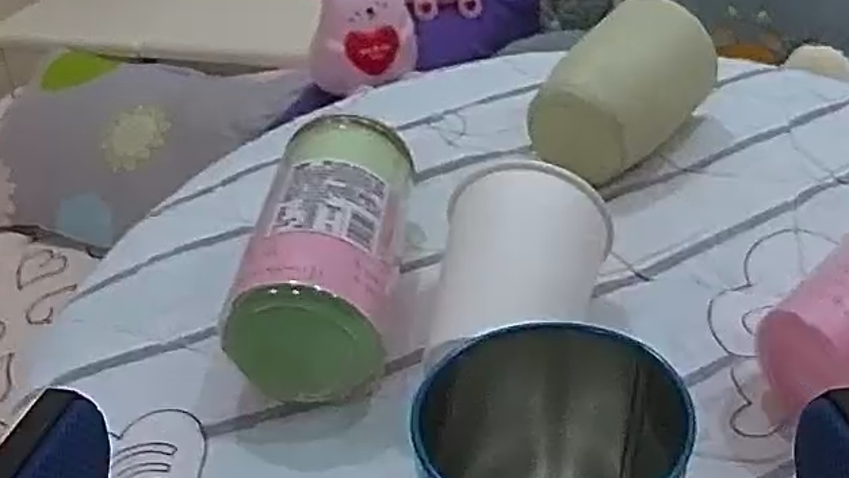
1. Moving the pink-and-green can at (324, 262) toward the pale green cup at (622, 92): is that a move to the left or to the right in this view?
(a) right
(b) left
a
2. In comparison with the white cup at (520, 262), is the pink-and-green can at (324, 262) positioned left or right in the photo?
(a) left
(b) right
a
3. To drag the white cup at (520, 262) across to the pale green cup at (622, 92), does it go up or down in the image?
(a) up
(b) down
a
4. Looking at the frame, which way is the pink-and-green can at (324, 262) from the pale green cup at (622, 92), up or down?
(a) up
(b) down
b
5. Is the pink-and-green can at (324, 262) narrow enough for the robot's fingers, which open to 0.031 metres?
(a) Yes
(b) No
b
